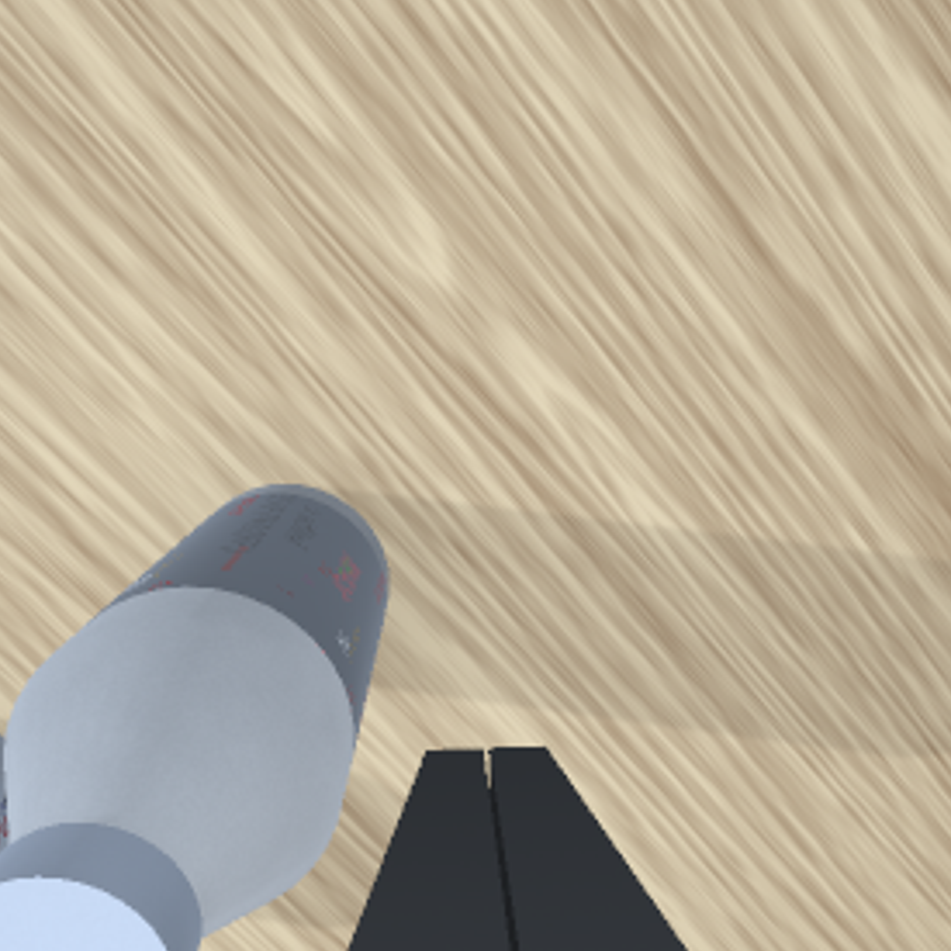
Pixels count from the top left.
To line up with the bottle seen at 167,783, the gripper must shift left.
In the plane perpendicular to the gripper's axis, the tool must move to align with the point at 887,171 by 117 mm to the right and 89 mm up.
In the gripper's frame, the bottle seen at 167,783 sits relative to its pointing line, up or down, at 10 mm down.
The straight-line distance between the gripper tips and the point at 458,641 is 182 mm.
